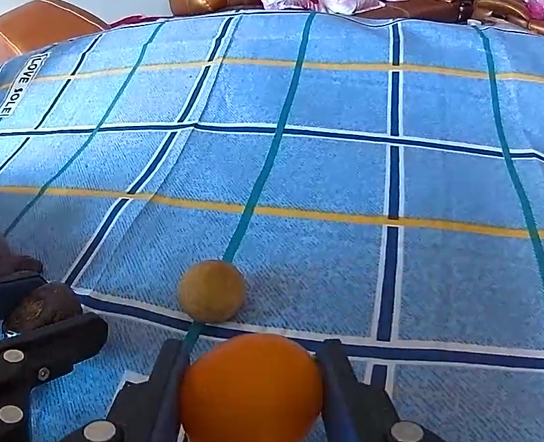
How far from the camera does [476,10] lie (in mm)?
2656

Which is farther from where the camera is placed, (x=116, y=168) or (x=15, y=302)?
(x=116, y=168)

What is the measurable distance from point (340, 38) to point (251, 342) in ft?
0.976

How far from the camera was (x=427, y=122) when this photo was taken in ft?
0.908

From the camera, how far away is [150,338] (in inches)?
6.65

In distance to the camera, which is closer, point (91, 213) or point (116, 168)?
point (91, 213)

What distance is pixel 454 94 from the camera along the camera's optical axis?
286mm

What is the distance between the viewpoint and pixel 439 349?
0.493ft

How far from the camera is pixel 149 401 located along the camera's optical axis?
8.5cm

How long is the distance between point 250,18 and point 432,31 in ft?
0.545

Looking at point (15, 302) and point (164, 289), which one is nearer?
point (15, 302)

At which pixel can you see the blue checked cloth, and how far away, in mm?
(382,153), 259 mm

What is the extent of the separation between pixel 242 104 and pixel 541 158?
8.58 inches

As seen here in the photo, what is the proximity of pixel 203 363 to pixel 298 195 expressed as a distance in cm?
14.6

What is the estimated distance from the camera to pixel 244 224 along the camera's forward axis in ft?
0.731

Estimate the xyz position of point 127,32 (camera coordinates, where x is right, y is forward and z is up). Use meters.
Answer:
(-0.151, 0.400, 0.203)

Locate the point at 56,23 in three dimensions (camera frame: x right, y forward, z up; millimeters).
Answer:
(-622, 1031, 594)

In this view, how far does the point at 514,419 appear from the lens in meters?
0.120
